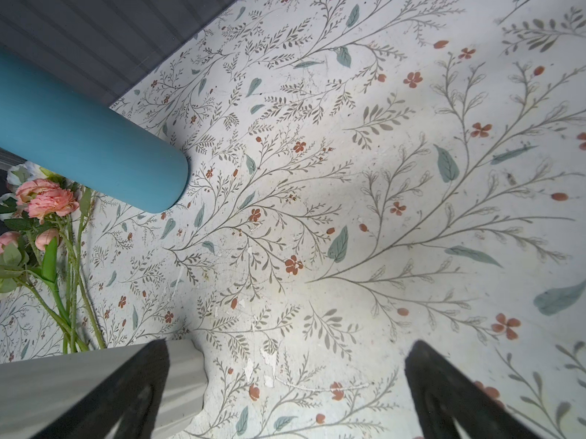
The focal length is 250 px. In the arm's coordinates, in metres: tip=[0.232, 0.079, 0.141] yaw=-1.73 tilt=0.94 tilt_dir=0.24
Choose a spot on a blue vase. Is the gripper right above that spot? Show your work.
Blue vase: pixel (13, 105)
Going straight down, the gripper lands at: (360, 333)
Gap right in the picture ≈ -0.233 m
Gap up in the picture ≈ 0.171 m
Picture right, in the arm's axes = (cos(yaw), sin(yaw)) = (cos(-1.73), sin(-1.73)) = (-0.159, -0.987)
Picture up, in the arm's axes = (-sin(yaw), cos(yaw)) = (0.987, -0.159)
Move = gap right · picture right + gap up · picture up = -0.233 · (-0.159, -0.987) + 0.171 · (0.987, -0.159) = (0.206, 0.203) m
New position = tip + move = (0.232, 0.079) + (0.206, 0.203) = (0.438, 0.282) m
Distance to move = √(0.206² + 0.203²) = 0.289 m
Lined up (within 0.02 m)? 0.289 ≥ 0.02, so no
